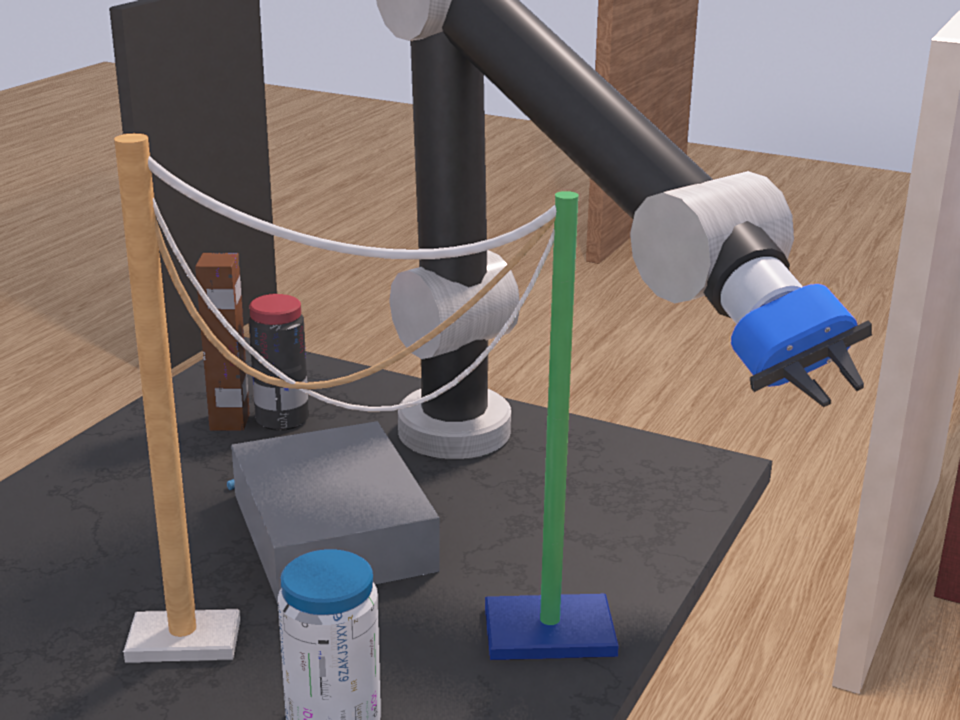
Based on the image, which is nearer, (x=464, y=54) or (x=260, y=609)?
(x=260, y=609)

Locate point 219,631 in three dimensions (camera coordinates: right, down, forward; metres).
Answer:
(-0.226, 0.235, 1.141)

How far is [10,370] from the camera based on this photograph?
3.662m

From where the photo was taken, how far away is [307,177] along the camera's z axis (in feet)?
17.398

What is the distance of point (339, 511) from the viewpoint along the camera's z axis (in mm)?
1233

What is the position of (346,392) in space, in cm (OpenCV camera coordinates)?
(-16.2, 3.9, 159.5)

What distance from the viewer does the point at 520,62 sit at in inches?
48.00

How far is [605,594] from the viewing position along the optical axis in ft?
3.933

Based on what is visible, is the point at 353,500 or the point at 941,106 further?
the point at 941,106

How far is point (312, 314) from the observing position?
13.253 feet

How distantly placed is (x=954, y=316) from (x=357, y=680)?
1973mm

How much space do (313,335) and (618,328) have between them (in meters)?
0.913

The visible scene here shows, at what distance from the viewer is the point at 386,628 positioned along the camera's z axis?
1.172m

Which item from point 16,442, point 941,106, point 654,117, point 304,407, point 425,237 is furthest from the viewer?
point 654,117

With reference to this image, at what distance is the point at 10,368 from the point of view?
3.673 metres

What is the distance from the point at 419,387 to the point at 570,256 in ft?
2.060

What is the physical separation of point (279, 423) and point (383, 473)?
240 millimetres

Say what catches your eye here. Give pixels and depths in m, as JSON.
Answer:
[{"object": "box", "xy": [335, 502], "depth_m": 1.248}]
